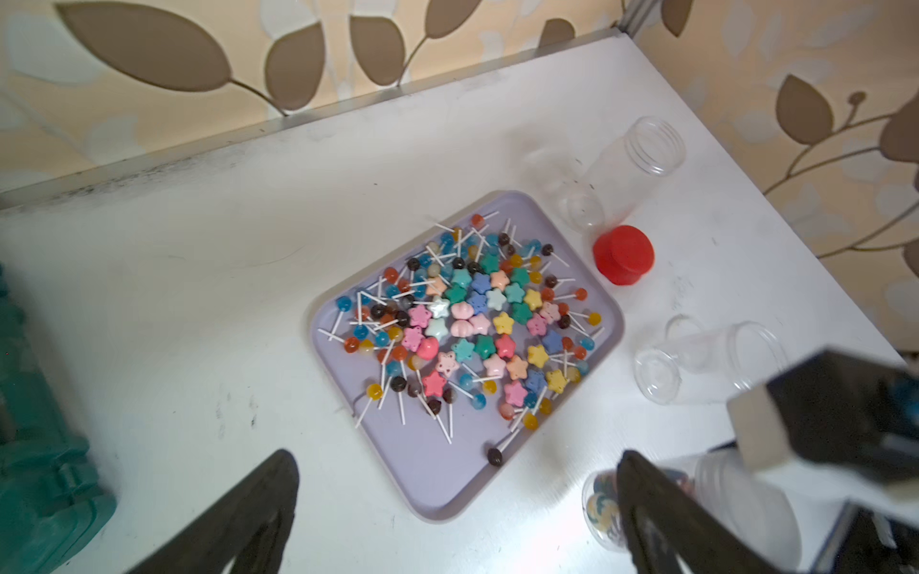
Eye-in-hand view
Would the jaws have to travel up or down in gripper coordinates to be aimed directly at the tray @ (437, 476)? The gripper should go down.
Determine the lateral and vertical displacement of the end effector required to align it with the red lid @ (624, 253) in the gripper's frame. It's 20.8 cm right and 5.9 cm down.
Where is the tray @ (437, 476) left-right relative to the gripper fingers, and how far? 1.9 cm left, approximately.
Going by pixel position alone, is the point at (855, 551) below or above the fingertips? In the image, the point at (855, 551) is below the fingertips.
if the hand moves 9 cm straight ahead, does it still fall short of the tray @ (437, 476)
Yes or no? yes
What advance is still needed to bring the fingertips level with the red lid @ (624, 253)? The red lid @ (624, 253) is 31.2 cm ahead.
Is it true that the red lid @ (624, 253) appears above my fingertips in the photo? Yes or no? Yes.
